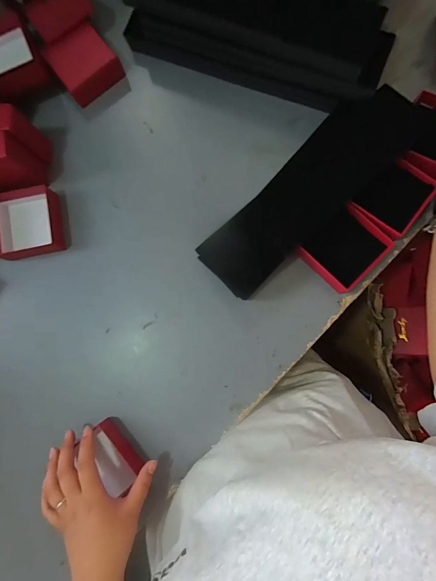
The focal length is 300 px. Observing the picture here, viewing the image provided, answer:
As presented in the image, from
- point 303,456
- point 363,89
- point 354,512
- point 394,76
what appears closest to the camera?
point 354,512

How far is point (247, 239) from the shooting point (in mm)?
407

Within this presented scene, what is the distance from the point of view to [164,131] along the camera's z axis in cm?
45.4

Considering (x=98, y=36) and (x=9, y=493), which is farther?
(x=9, y=493)

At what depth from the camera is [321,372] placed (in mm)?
460

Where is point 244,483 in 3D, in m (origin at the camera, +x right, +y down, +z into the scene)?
(0.024, 0.172, 0.267)

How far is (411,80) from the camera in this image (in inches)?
17.20

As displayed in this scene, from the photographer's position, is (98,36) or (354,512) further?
(98,36)

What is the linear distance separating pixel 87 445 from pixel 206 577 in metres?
0.202

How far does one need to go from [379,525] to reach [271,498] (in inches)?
3.15

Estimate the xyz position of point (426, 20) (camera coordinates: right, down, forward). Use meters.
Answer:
(0.314, -0.407, 0.451)

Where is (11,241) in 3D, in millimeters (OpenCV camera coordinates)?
(-309, -74, 449)

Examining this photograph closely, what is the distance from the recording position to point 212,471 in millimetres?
356

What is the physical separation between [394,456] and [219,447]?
216 mm

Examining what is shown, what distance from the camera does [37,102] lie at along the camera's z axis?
0.463 m

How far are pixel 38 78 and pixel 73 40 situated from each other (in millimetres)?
76

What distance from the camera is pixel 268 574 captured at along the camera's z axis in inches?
8.15

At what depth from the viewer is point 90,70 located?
44.1cm

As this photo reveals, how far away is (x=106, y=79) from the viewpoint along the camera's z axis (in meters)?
0.454

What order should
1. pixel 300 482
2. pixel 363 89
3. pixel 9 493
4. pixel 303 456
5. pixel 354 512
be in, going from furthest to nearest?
pixel 9 493, pixel 363 89, pixel 303 456, pixel 300 482, pixel 354 512

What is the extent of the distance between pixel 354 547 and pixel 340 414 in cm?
20.9

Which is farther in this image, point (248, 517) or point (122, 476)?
point (122, 476)

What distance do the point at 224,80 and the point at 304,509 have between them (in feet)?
1.749
